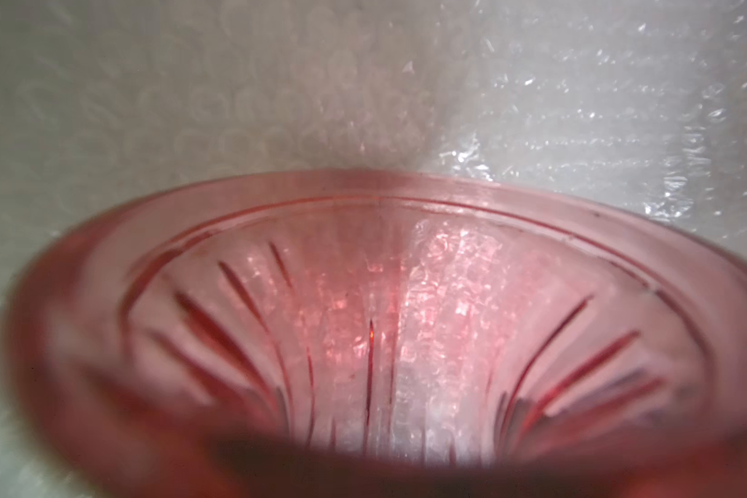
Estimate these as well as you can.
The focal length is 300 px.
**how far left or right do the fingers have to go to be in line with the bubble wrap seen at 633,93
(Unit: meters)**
right 0.096 m

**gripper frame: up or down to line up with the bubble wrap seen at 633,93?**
up

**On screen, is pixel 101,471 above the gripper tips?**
no

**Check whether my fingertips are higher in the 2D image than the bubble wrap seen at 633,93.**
no

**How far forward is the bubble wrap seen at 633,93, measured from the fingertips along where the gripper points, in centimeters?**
7.0 cm

